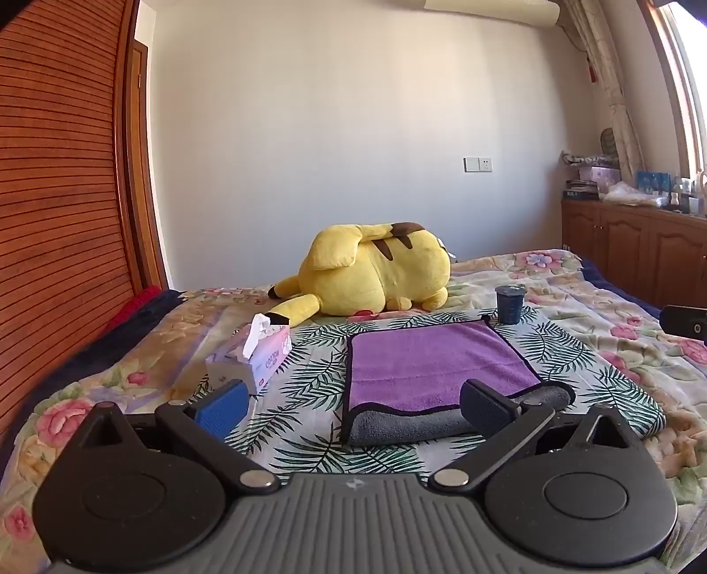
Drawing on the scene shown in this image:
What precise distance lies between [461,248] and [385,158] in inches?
26.17

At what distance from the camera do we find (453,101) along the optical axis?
1.54 m

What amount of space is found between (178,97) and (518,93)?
205.7 centimetres

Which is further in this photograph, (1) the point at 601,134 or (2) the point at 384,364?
(1) the point at 601,134

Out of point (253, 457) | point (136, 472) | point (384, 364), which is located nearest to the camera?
point (136, 472)

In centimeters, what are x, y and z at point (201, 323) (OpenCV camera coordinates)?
(-38.8, 4.4, 75.9)

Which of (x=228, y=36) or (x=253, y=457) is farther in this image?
(x=228, y=36)

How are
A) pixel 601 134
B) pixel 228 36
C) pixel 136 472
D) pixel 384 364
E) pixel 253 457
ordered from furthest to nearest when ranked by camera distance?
pixel 601 134 > pixel 228 36 > pixel 384 364 > pixel 253 457 > pixel 136 472

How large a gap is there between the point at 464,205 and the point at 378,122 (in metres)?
0.67

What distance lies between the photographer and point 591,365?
0.43 metres

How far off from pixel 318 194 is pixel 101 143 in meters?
1.21

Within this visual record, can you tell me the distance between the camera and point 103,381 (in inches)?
17.97

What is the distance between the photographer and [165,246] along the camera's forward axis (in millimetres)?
1771

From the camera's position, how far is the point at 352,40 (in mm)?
1412

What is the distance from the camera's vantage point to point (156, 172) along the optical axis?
1618 millimetres

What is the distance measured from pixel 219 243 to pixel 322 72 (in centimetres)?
115.3

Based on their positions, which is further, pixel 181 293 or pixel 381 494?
pixel 181 293

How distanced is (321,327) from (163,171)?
166.7 centimetres

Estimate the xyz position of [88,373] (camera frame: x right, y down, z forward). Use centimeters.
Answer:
(-51.8, 13.0, 46.8)

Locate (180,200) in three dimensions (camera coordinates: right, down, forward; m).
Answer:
(-1.047, -0.631, 1.683)

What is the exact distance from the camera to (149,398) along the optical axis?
0.47m

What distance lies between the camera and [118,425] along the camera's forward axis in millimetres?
71

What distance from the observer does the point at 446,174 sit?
66.20 inches
